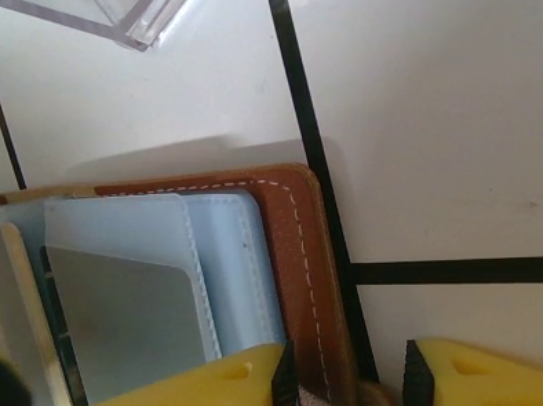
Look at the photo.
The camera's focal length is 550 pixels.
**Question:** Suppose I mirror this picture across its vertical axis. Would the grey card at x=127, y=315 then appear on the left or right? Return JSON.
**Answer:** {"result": "right"}

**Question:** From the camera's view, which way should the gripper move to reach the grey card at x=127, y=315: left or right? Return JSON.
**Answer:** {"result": "left"}

